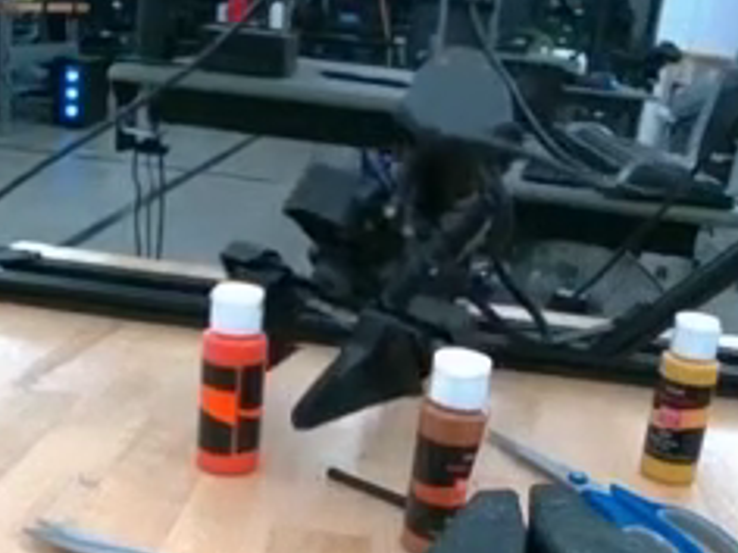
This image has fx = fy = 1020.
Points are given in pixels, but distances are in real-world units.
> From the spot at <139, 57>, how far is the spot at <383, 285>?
Around 31.9 inches
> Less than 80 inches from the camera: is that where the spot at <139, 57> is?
Yes
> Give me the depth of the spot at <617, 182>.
Around 46.9 inches
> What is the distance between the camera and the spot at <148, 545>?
Around 18.3 inches
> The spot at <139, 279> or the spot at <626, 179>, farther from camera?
The spot at <626, 179>
